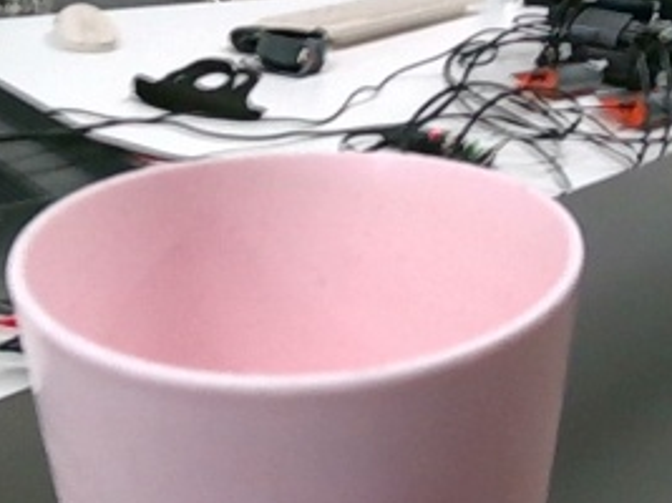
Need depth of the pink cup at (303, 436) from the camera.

That's 88 millimeters.

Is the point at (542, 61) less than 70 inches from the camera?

yes

